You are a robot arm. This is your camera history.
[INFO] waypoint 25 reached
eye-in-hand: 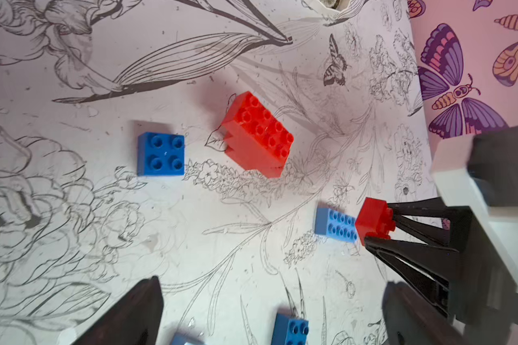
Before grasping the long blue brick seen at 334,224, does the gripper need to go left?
No.
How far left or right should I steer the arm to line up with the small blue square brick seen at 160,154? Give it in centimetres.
9.0 cm left to line up with the small blue square brick seen at 160,154.
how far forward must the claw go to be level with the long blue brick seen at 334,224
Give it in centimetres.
Around 20.4 cm forward.
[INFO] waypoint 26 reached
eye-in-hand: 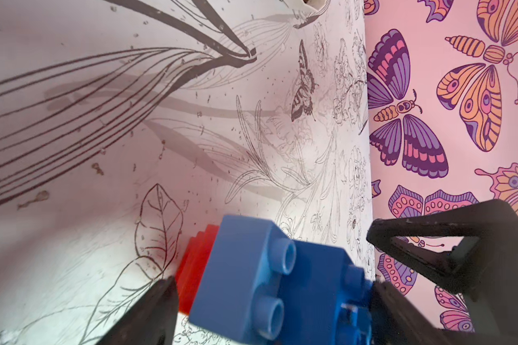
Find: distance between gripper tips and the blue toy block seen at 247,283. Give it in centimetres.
About 2.4 cm.
